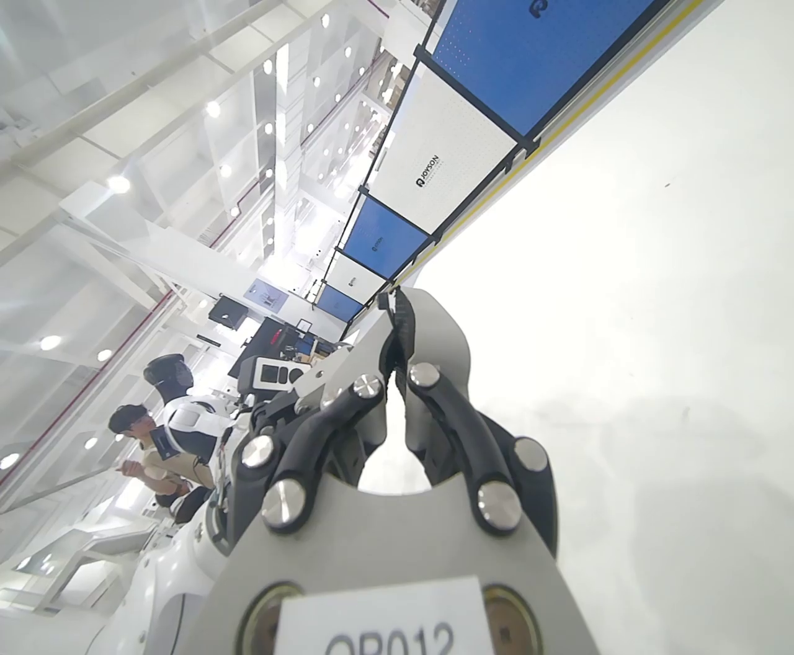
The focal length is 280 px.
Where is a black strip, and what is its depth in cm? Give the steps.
Location: (420, 53)
Opposite edges: (414, 49), (529, 147)
Size in pixels = √((529 - 414)² + (147 - 49)²) = 151 px
Physical size ≈ 108.5 cm
Depth = focal length × physical size / size in pixels = 280 × 108.5 / 151 = 201.2 cm
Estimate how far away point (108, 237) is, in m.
4.338
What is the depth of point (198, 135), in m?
5.221
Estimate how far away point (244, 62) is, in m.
4.916
